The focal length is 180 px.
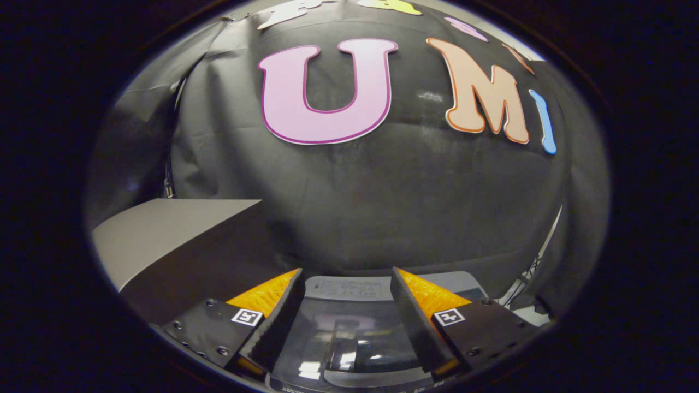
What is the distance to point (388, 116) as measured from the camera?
295mm

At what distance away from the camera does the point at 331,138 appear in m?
0.319

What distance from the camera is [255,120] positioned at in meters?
0.305

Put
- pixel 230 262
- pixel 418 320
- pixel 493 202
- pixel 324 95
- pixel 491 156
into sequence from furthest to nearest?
pixel 493 202 → pixel 491 156 → pixel 324 95 → pixel 230 262 → pixel 418 320

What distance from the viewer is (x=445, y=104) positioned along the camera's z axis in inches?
10.62

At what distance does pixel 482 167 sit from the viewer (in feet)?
1.066

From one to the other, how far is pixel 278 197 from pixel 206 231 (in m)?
0.249

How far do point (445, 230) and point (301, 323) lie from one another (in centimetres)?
38.0

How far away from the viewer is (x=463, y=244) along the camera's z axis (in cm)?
39.9

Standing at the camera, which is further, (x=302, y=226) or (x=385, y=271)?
(x=385, y=271)

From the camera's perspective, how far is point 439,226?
1.249 feet

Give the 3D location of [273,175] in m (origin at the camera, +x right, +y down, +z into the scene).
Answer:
(-0.170, -0.069, 0.350)

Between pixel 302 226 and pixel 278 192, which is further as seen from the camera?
pixel 302 226

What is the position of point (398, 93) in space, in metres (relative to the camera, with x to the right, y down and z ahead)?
(0.085, -0.240, 0.271)

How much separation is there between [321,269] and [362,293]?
0.168 metres

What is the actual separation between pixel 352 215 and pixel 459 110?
1.097 feet

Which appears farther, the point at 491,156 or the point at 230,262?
the point at 491,156

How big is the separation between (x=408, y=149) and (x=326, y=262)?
1.160ft

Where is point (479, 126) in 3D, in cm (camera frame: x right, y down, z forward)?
(26.1, -18.4, 26.8)

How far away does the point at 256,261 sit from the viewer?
0.716 feet

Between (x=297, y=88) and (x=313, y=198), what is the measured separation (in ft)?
0.898

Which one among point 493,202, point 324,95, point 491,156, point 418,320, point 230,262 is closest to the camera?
point 418,320

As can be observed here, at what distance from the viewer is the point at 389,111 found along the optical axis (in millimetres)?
290
